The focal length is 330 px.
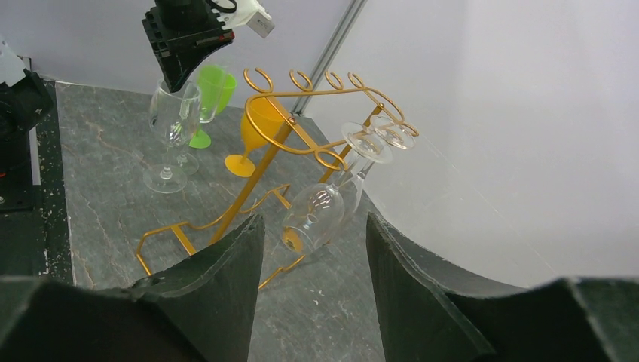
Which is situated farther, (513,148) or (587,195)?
(513,148)

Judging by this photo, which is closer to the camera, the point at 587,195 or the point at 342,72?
the point at 587,195

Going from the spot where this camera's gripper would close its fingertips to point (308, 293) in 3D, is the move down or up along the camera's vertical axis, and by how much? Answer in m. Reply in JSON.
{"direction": "down", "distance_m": 0.189}

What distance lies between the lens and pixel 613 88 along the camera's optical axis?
0.574 metres

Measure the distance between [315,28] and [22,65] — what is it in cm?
72.9

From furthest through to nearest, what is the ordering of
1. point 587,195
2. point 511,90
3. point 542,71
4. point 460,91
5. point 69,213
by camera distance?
point 460,91 > point 511,90 > point 542,71 > point 587,195 > point 69,213

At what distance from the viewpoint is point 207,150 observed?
745mm

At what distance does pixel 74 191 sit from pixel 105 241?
0.353 feet

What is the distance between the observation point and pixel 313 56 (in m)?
1.038

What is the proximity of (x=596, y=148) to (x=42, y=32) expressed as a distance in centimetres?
109.8

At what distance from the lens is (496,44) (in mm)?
708

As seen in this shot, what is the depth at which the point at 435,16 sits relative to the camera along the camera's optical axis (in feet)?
2.645

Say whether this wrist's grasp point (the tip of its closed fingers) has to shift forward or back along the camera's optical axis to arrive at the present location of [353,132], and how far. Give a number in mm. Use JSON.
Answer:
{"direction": "forward", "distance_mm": 227}

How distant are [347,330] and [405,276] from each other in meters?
0.559

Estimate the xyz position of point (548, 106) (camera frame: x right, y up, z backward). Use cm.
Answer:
(46.0, 15.1, -64.3)

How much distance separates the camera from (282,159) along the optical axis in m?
0.868

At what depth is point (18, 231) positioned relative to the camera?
1.428 ft

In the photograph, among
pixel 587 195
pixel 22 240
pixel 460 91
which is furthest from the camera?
pixel 460 91

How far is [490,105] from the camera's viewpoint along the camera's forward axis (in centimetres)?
72.1

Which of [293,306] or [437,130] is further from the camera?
[437,130]

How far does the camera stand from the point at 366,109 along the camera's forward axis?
3.174ft

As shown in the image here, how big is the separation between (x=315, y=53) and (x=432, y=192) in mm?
567

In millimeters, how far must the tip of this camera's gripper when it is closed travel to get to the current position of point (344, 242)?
622

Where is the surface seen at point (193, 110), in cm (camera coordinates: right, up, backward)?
(-17.7, 10.2, -46.1)

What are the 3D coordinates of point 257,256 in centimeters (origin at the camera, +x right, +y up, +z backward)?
(-2.4, -2.9, -13.0)

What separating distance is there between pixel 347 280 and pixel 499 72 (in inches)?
21.91

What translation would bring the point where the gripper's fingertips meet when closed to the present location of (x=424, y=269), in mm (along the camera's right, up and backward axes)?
(28, -5, 67)
